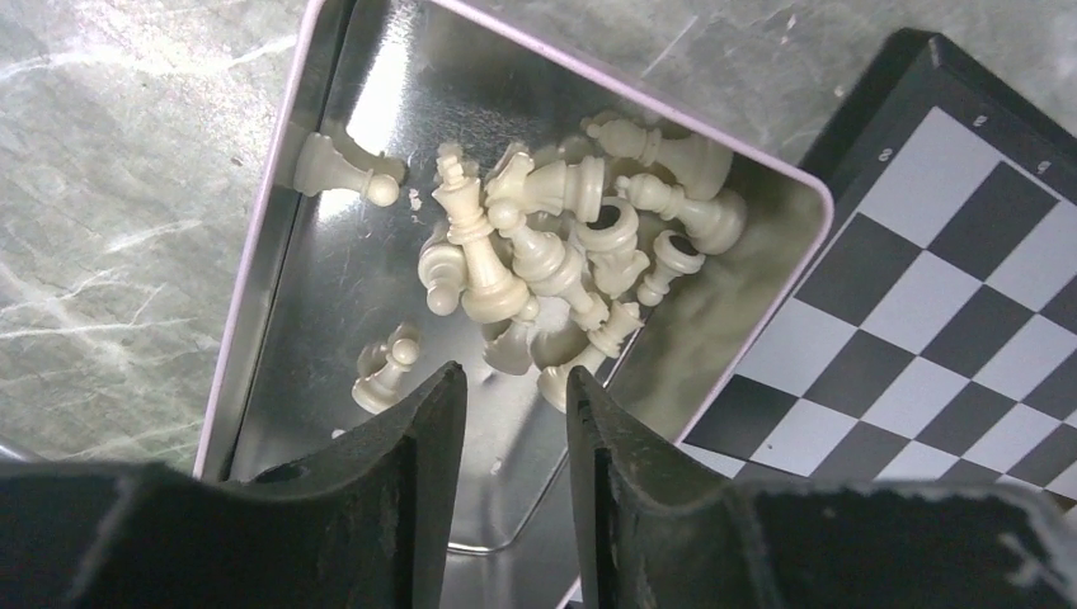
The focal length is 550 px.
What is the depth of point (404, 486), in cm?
7.6
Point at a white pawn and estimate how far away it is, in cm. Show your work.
Location: (711, 218)
Edges: (634, 206), (743, 226)
Size in the image = √((743 - 634)² + (226 - 206)²) = 111 px
Physical size ≈ 3.1 cm
Distance = focal length × physical size / size in the image = 550 × 3.1 / 111 = 15.4 cm
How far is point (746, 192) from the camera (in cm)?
15.3
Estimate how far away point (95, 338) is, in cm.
16.2
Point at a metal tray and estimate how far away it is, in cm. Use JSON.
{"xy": [417, 75], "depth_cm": 13.8}
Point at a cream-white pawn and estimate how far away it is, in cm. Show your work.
Location: (607, 336)
Edges: (546, 398), (638, 304)
Size in the image = √((638 - 546)² + (398 - 304)²) = 132 px
Physical size ≈ 4.2 cm
Distance = focal length × physical size / size in the image = 550 × 4.2 / 132 = 17.5 cm
